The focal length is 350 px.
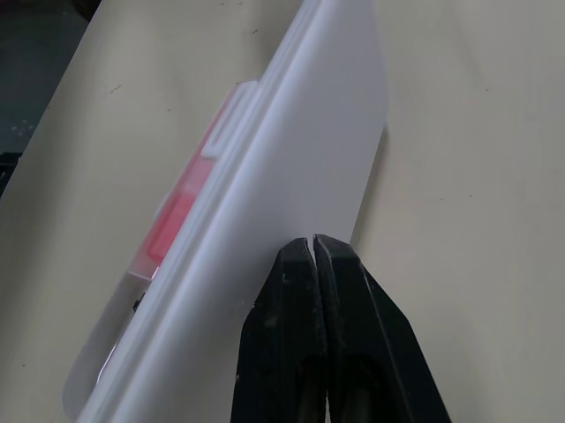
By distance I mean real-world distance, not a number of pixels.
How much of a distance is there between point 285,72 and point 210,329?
67mm

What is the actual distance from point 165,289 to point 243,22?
0.231 meters

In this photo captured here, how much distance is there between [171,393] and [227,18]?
9.93 inches

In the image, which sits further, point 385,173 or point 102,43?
point 102,43

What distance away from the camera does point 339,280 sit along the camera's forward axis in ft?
0.228

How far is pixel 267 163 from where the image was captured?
85 mm

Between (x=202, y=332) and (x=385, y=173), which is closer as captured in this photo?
(x=202, y=332)

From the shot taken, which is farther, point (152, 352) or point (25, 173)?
point (25, 173)

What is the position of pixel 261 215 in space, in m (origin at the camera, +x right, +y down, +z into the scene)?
(-0.004, 0.001, 0.085)

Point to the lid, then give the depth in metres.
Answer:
[292, 175], 0.095 metres

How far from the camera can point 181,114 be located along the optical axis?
20.9 cm

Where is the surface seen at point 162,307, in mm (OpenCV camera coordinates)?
(-23, 19, 70)

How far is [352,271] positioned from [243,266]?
25 millimetres

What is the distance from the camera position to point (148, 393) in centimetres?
6.5

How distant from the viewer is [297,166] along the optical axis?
0.097m

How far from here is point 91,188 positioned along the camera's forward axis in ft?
0.629

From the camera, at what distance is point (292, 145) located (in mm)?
93

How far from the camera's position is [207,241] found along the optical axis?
0.075m
